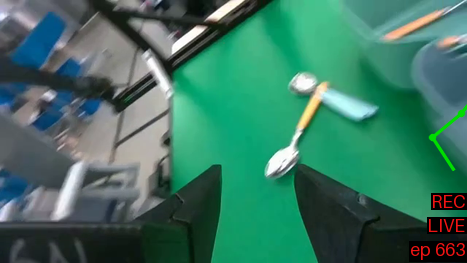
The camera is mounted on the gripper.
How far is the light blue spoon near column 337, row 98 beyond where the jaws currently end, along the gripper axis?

Approx. 27.4 cm.

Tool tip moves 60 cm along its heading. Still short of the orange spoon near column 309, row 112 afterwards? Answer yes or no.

No.

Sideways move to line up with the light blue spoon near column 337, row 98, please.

15.0 cm to the right.

